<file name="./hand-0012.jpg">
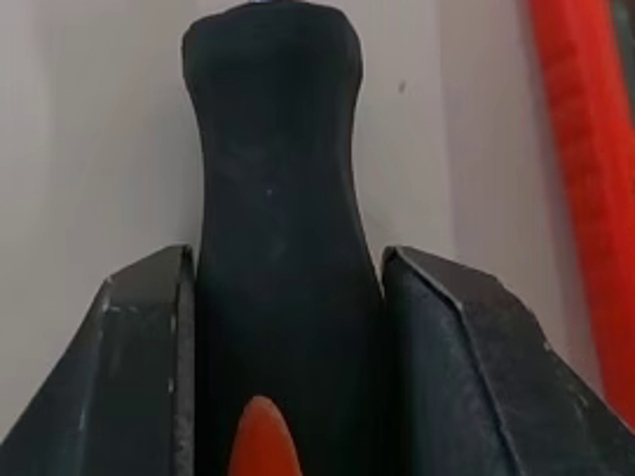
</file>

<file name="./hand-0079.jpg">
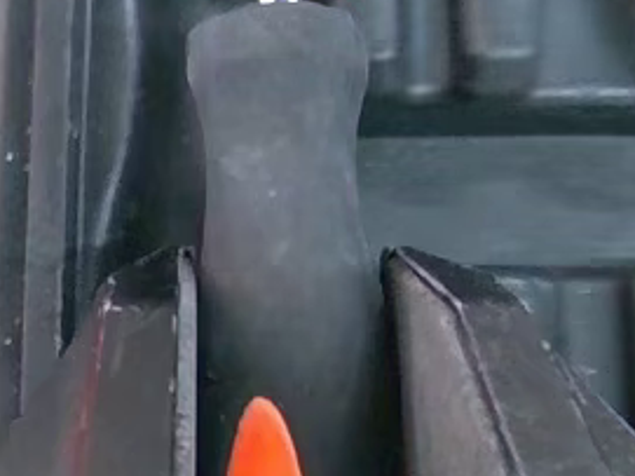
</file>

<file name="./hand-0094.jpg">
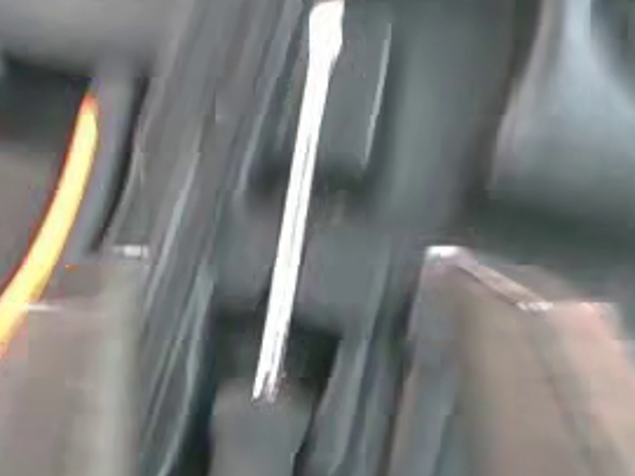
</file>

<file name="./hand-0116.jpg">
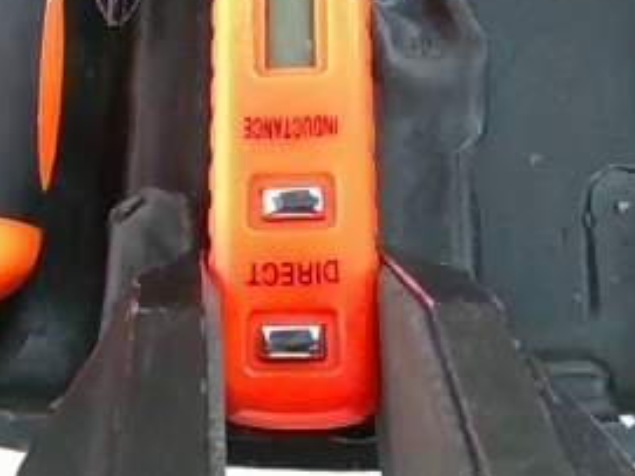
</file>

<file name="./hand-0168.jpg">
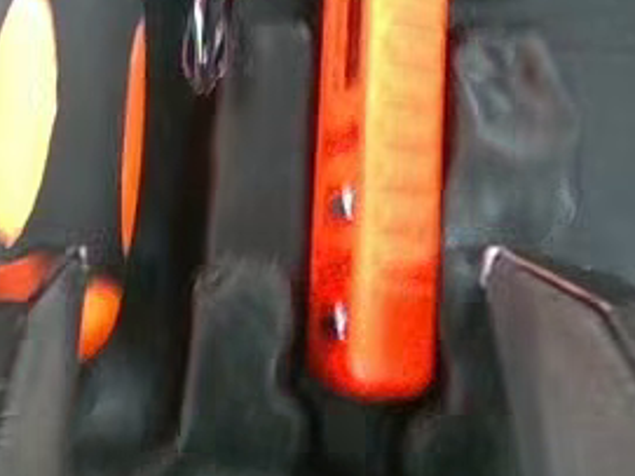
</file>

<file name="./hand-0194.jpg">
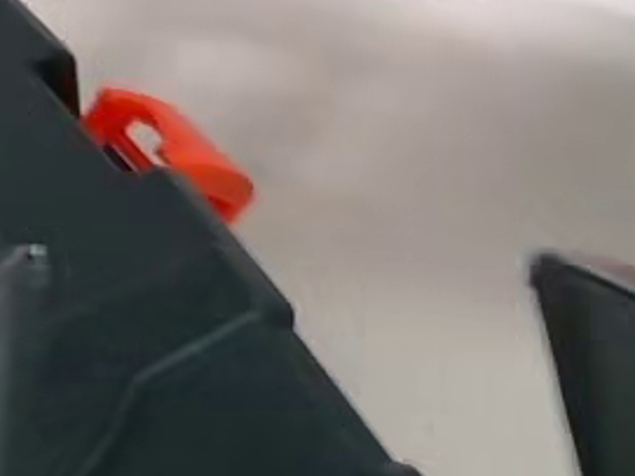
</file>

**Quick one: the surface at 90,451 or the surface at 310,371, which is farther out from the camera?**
The surface at 310,371.

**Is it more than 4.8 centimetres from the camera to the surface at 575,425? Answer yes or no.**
Yes.

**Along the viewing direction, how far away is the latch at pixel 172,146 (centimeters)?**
20.2 centimetres.

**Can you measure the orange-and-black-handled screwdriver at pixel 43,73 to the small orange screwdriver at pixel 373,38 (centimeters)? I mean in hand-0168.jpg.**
4.0 centimetres.

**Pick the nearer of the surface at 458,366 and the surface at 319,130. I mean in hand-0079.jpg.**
The surface at 458,366.

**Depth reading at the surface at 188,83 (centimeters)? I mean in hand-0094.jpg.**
20.2 centimetres.

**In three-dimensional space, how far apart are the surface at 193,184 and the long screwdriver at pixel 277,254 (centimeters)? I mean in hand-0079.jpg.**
1.2 centimetres.

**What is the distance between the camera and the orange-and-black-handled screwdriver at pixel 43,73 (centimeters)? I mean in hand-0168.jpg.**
11.2 centimetres.

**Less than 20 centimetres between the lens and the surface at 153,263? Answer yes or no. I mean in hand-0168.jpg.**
Yes.

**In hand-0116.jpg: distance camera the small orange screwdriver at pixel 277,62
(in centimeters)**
9.3 centimetres.

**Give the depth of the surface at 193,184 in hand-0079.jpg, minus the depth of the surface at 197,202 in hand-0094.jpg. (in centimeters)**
-8.7 centimetres.

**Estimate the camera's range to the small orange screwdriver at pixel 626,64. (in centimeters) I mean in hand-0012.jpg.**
11.1 centimetres.

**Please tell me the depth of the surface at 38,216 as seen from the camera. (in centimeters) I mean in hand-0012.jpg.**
10.2 centimetres.

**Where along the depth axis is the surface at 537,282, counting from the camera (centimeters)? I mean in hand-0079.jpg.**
10.9 centimetres.

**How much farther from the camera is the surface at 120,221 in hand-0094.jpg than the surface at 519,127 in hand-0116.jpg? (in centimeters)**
6.0 centimetres.

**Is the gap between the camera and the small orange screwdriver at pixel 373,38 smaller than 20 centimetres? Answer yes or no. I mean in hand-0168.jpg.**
Yes.

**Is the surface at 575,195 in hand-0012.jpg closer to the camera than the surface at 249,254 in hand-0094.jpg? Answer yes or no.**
Yes.

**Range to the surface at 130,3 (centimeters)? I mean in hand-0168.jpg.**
12.1 centimetres.

